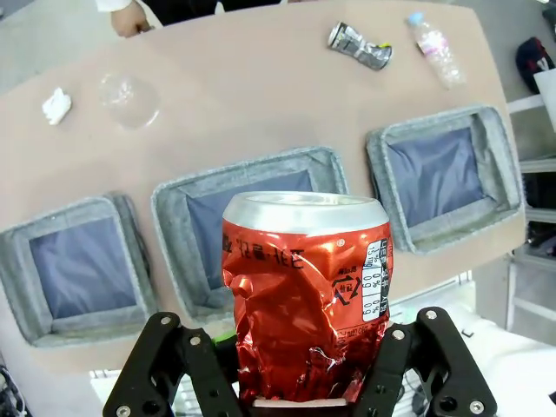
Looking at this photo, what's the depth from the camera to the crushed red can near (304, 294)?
~9 cm
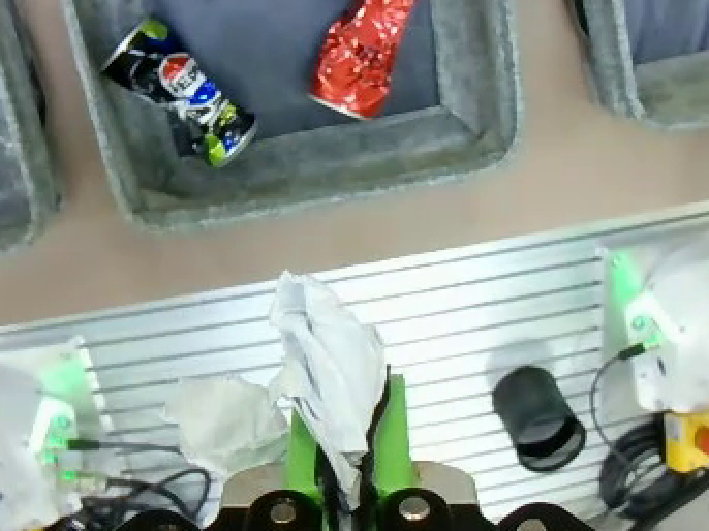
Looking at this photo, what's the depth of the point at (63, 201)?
~56 cm
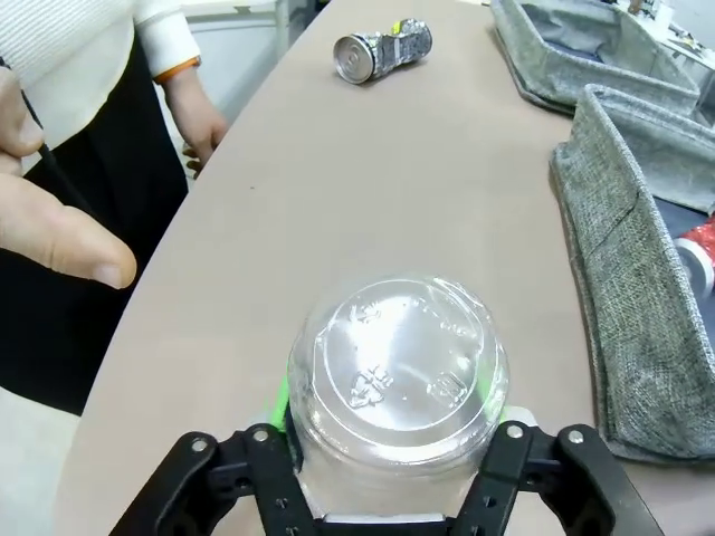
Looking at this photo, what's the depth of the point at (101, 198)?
~28 cm
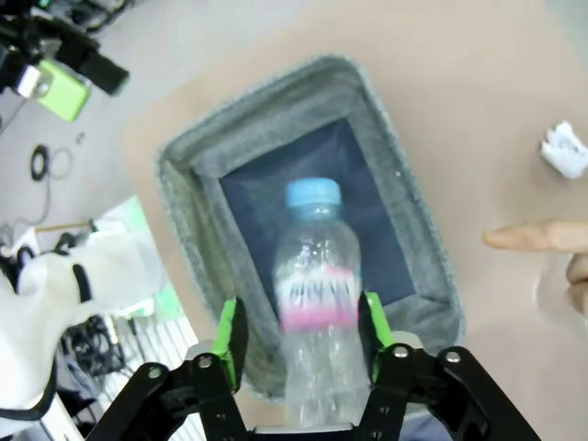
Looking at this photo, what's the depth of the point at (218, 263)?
~38 cm
